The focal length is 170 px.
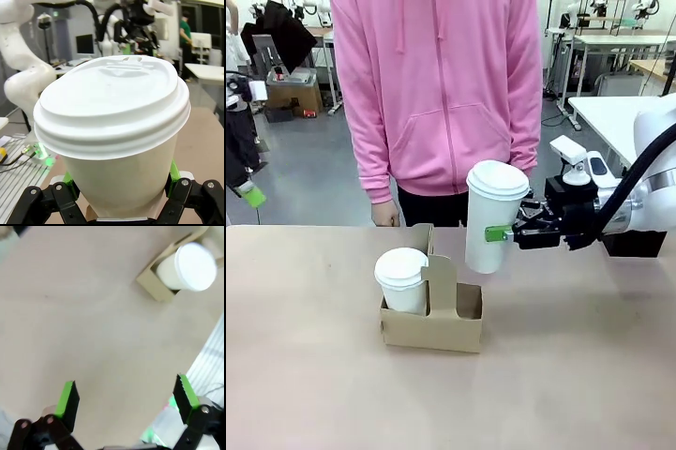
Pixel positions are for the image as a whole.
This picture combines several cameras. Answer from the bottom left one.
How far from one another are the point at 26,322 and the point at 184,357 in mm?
432

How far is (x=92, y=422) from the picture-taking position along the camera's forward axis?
0.42 meters

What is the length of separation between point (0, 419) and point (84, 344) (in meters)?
1.44

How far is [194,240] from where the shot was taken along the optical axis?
0.26m

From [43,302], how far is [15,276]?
10.9 cm

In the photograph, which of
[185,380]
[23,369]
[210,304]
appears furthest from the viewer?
[210,304]

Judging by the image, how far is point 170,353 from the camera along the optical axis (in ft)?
1.46

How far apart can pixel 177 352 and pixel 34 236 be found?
1.654ft

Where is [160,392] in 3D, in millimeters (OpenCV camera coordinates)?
(137, 154, 449)

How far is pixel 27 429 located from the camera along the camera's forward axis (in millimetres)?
82

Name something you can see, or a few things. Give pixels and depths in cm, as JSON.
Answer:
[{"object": "carrier", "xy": [150, 281], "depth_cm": 36.9}]

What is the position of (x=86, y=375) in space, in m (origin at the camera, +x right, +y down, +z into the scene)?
(-0.062, 0.092, 0.408)

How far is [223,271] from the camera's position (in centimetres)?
46.8

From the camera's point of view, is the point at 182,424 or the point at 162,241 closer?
the point at 162,241

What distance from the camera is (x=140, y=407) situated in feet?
1.44

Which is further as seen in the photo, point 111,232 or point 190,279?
point 111,232

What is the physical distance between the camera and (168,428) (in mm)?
521

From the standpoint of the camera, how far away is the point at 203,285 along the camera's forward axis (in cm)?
26.4
